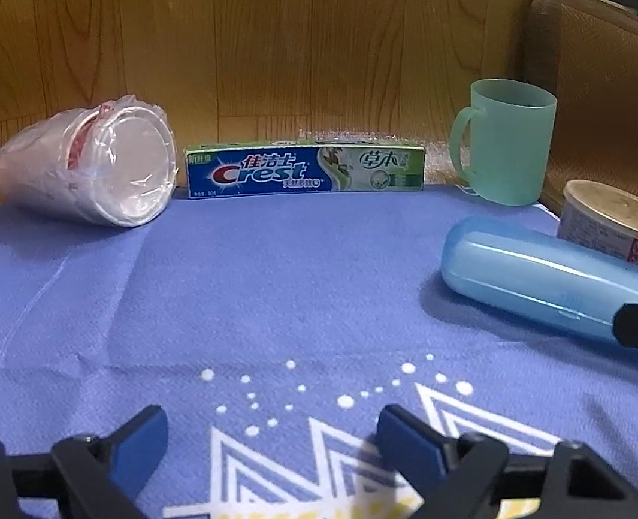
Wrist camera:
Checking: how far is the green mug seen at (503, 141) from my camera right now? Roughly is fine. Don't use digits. Thirty-six centimetres
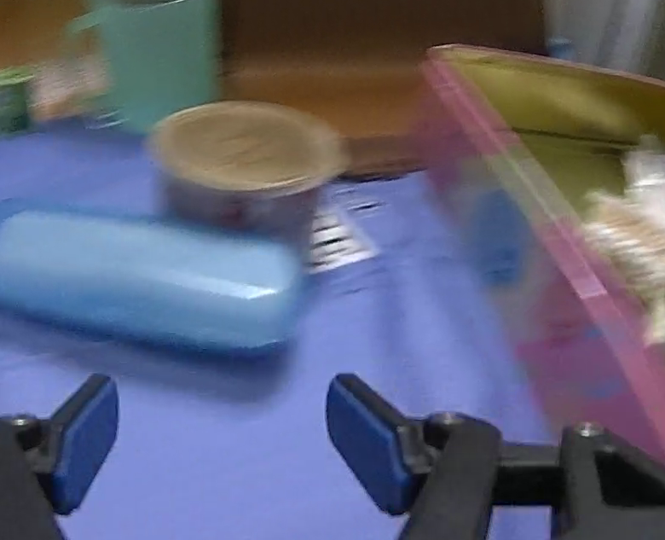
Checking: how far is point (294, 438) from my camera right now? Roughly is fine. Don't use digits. Twenty-three centimetres
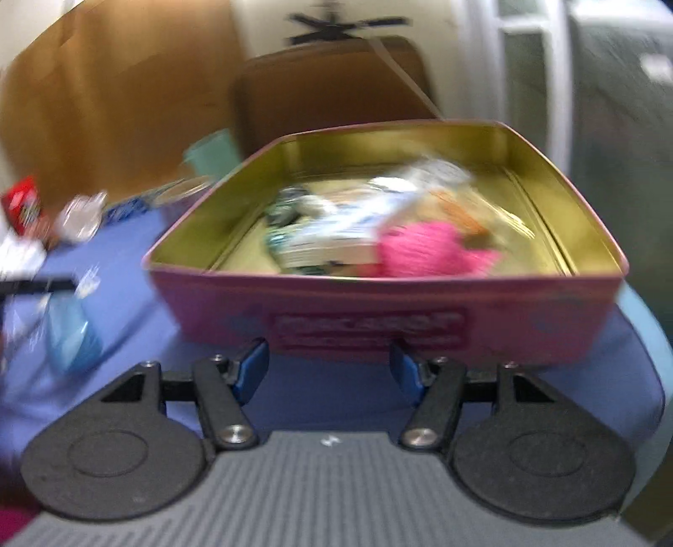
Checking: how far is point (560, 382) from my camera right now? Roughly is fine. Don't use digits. Thirteen centimetres
